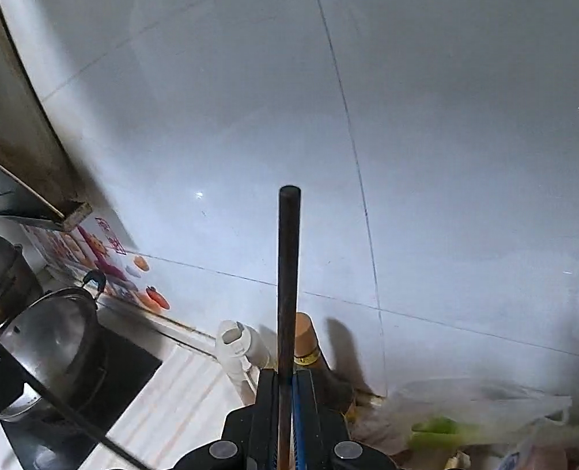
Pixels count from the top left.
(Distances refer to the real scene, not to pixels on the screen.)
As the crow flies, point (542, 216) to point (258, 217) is 230 millimetres.
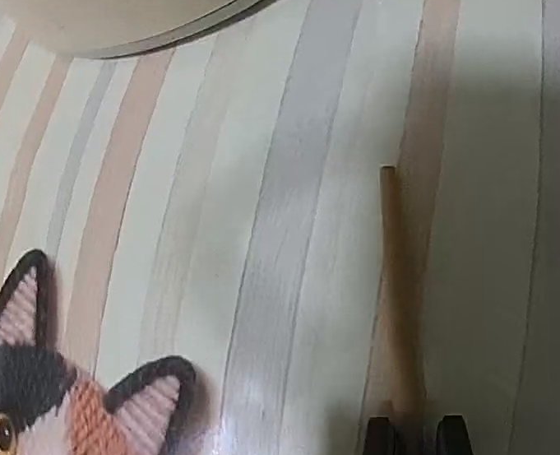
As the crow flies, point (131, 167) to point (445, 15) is 112 millimetres.
